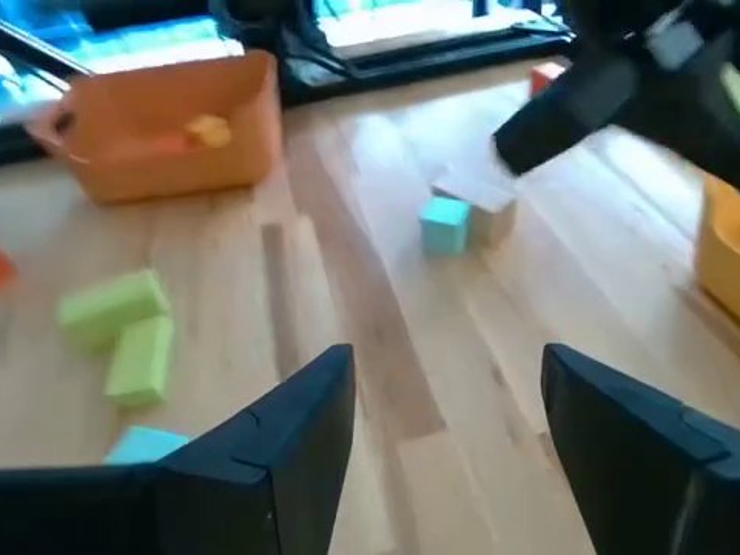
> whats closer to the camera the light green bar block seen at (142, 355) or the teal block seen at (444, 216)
light green bar block
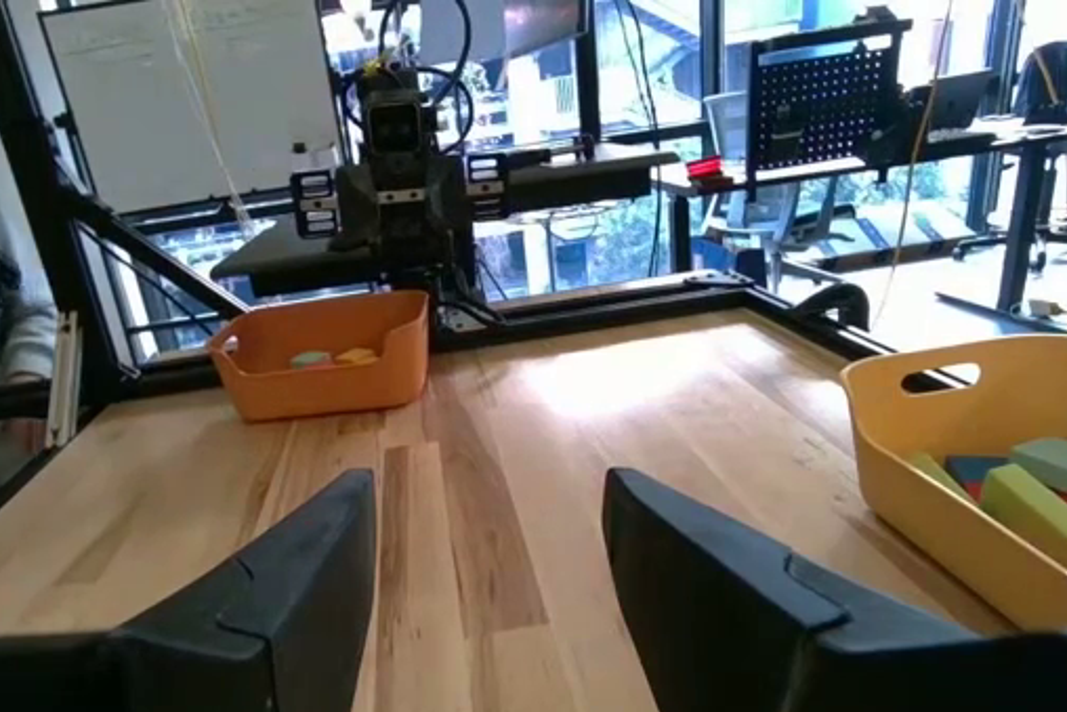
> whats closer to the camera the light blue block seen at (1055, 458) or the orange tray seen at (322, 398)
light blue block
